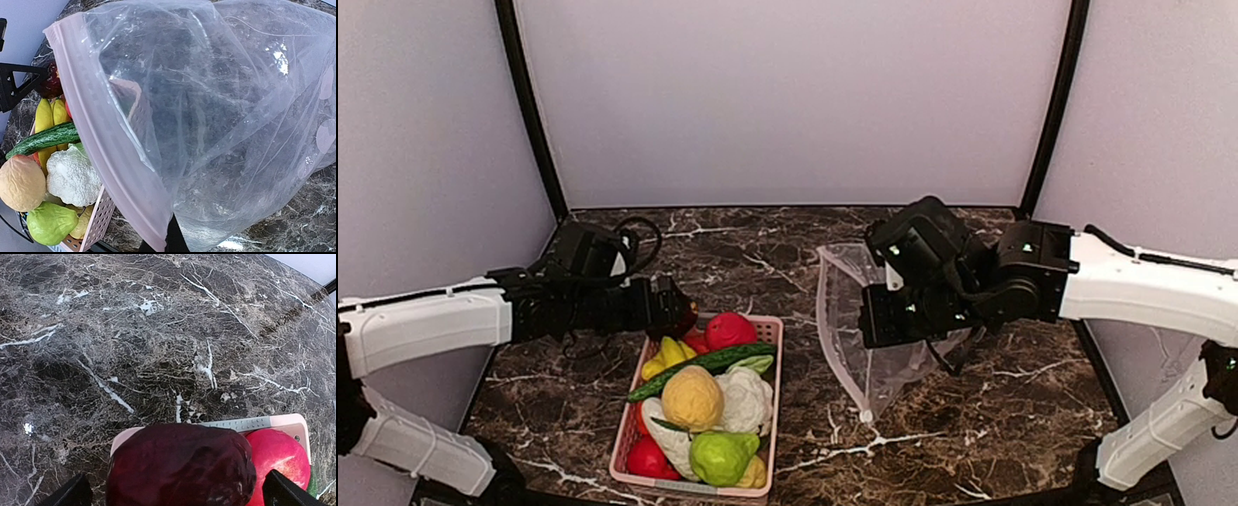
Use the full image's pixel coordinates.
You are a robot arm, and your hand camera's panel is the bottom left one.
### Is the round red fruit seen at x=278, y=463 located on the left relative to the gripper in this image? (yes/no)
no

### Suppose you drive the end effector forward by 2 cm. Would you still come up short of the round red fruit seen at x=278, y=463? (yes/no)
yes

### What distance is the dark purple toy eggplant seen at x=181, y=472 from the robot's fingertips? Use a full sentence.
The separation between the fingertips and the dark purple toy eggplant seen at x=181, y=472 measures 1.5 cm.

